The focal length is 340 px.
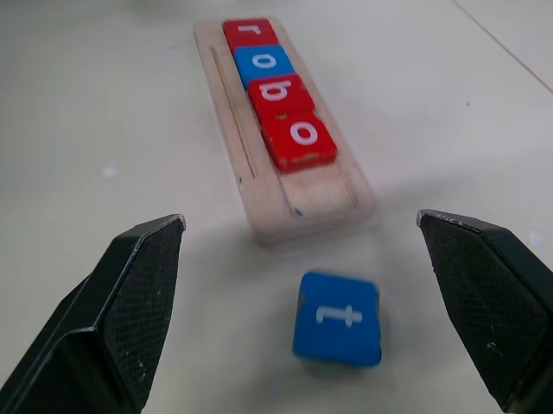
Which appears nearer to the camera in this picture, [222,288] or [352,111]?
[222,288]

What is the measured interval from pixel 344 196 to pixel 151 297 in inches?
4.06

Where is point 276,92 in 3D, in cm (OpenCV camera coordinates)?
(0.2, -6.2, 18.5)

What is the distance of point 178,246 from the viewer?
9.5 cm

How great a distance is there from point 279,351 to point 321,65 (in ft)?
0.558

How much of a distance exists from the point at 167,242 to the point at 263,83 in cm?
13.1

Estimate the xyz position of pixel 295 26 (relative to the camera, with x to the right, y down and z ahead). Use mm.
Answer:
(16, -125, 234)

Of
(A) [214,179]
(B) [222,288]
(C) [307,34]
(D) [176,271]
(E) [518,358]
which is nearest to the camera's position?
(E) [518,358]

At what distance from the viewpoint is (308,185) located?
0.158 m

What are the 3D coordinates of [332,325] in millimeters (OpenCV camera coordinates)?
(20, 40, 114)

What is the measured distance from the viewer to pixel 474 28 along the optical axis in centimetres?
24.3

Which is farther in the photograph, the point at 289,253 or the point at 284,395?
the point at 289,253

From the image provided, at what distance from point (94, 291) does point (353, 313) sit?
84mm

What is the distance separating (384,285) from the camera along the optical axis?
13.0 centimetres

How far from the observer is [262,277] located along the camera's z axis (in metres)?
0.132

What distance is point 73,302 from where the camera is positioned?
0.060 metres

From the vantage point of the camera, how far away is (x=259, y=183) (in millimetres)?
158

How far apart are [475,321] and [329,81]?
16.3cm

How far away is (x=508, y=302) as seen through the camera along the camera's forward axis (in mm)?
65

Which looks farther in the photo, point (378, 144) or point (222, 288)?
point (378, 144)

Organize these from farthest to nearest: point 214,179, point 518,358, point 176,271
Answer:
point 214,179, point 176,271, point 518,358

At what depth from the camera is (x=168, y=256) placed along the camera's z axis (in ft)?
0.289

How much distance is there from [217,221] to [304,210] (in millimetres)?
38
